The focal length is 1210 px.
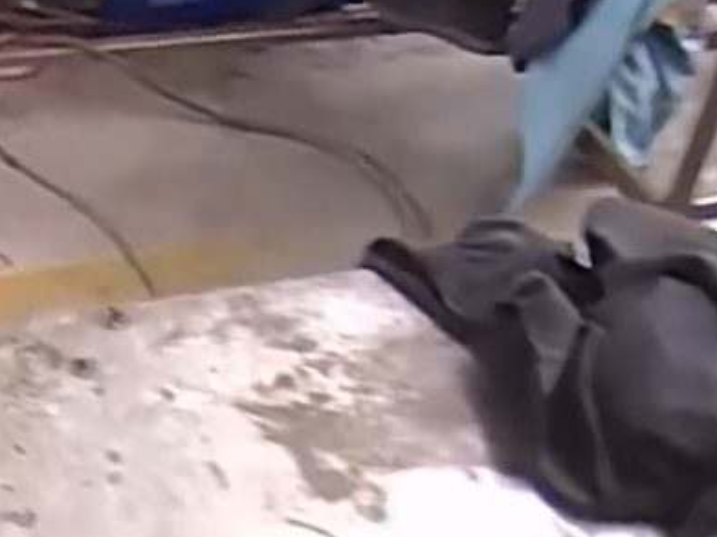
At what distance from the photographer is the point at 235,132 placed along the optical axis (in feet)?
6.099

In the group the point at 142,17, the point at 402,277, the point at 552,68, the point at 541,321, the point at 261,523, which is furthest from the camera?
the point at 142,17

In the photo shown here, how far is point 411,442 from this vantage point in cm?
52.4

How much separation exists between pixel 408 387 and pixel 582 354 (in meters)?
0.077

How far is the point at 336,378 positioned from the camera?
54.5 centimetres

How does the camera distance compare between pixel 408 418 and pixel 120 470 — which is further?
pixel 408 418

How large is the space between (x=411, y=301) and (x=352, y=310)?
0.096 feet

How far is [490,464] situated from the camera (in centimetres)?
51.9

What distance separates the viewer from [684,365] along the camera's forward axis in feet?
1.708

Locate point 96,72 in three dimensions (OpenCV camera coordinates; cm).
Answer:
(-40.6, -30.5, 185.1)

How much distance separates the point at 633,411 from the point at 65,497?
0.779 feet

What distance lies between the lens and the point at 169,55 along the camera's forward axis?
1812 millimetres

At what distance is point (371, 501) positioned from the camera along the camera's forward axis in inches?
19.51

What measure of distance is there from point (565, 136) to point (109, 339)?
136.1 cm

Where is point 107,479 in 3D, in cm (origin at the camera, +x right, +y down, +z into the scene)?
(-10.1, 8.5, 47.7)

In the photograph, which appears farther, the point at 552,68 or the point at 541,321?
the point at 552,68

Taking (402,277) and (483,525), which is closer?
(483,525)

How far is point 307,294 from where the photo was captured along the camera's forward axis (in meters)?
0.584

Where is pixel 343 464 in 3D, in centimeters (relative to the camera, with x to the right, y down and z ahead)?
(-0.6, 8.2, 50.7)

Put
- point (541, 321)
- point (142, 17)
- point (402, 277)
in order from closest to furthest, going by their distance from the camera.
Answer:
point (541, 321) → point (402, 277) → point (142, 17)

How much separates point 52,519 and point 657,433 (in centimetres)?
25.2

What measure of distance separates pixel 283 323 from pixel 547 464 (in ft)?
0.444

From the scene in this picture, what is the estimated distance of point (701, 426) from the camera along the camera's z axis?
1.680ft
